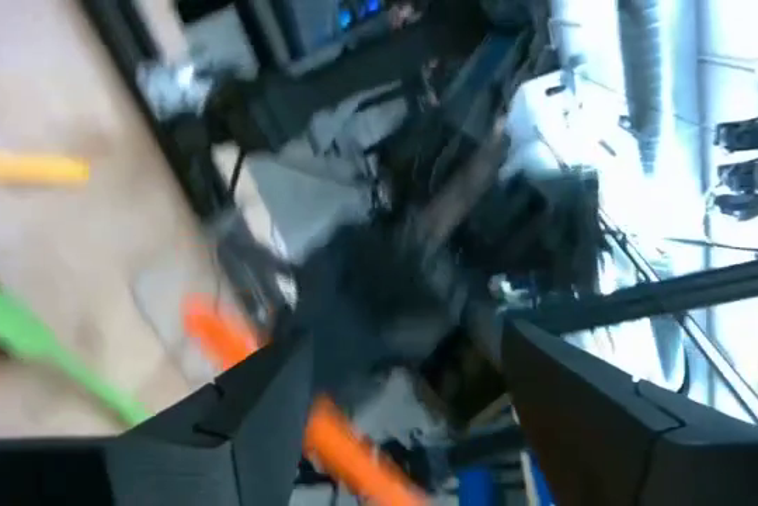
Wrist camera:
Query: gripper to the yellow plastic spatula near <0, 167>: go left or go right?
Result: left
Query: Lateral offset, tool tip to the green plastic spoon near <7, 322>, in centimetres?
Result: left: 24.8 cm
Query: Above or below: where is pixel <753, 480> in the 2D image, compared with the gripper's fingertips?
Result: below
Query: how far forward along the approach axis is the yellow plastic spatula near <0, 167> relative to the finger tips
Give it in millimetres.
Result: 243 mm
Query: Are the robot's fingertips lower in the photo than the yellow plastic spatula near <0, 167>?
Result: yes
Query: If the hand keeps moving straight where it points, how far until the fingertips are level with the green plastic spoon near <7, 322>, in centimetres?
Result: 17.1 cm
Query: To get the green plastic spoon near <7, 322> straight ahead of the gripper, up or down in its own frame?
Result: down
